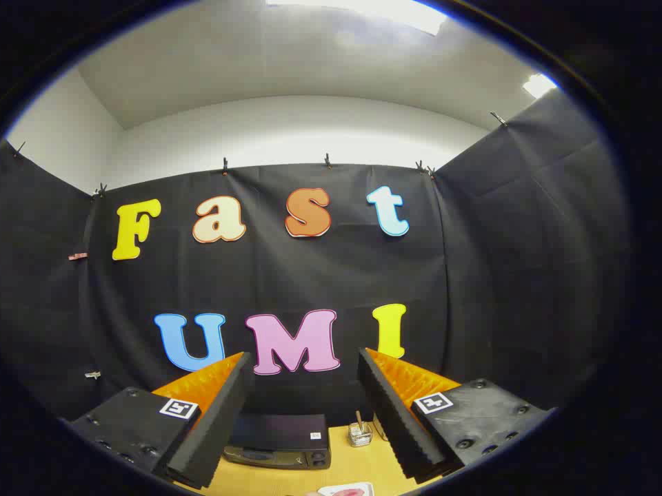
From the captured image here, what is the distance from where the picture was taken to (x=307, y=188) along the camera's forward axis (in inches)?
35.90

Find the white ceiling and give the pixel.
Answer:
[285,68]

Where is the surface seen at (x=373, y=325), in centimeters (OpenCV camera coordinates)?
(17.3, 34.6, 81.3)

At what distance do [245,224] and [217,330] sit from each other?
48.7cm

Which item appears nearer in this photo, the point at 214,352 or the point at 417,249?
the point at 214,352

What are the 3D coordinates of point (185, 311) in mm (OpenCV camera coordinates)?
(-553, 285, 689)

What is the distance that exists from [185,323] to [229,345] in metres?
0.204

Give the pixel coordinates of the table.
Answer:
(272, 478)

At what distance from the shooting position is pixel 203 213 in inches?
31.33

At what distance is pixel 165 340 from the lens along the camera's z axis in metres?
0.633

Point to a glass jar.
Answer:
(359, 433)

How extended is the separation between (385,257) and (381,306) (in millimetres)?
226

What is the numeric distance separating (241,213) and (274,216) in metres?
0.137

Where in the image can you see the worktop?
(354,465)

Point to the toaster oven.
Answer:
(280,440)

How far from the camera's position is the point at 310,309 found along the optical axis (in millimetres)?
785

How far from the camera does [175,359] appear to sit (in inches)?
24.53

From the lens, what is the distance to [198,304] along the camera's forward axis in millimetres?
710

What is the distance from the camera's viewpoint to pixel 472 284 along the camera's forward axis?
2.718ft

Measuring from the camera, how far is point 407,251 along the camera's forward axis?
916mm
